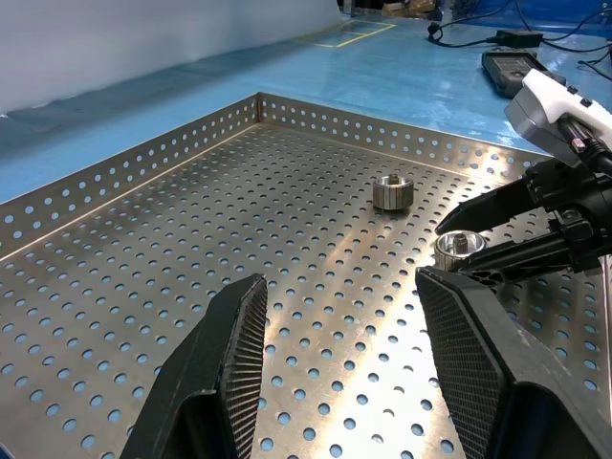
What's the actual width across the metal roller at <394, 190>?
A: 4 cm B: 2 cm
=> A
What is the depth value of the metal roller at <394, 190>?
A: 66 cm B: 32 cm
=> B
